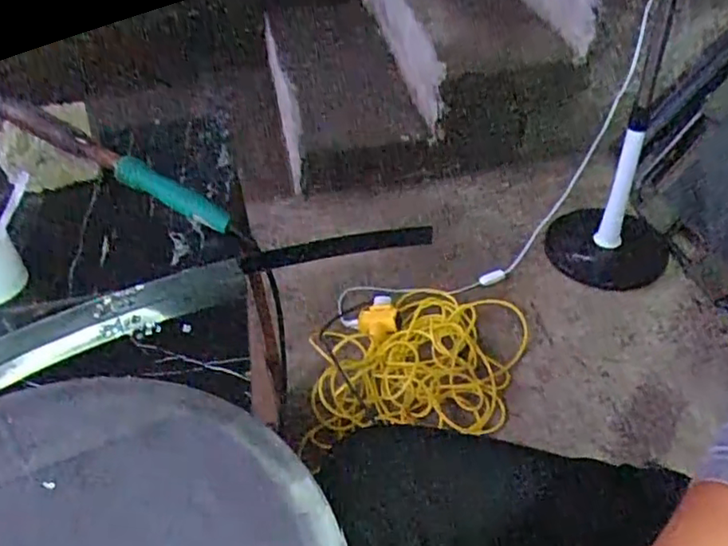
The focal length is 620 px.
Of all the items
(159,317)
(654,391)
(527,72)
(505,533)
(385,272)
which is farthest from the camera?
(527,72)

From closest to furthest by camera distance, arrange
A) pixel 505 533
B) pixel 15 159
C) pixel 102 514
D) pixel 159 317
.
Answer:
1. pixel 102 514
2. pixel 505 533
3. pixel 159 317
4. pixel 15 159

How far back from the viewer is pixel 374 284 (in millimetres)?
1438

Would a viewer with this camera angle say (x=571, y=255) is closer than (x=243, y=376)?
No

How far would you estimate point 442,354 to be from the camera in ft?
4.060

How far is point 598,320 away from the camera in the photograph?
52.28 inches

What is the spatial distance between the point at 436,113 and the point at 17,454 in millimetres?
1661

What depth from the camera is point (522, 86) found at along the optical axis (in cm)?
174.7

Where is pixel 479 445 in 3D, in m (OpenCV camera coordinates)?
(0.098, 0.146, 0.526)

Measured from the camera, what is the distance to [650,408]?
116.0cm

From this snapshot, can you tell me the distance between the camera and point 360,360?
1.202m

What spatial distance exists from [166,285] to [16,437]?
0.548ft

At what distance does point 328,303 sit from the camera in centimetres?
145.7

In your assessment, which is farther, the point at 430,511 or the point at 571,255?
the point at 571,255

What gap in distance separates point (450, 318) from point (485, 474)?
81.8 centimetres

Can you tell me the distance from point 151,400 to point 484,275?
3.418ft

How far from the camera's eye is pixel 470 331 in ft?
4.046

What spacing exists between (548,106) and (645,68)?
0.621 meters

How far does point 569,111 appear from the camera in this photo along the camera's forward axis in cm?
198.1

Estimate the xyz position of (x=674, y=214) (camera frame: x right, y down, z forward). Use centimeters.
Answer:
(75.6, -14.3, 150.4)

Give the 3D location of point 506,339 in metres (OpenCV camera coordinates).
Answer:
(0.292, 0.135, 1.270)

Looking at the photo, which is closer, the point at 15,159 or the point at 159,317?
the point at 159,317

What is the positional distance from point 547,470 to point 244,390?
0.253 meters
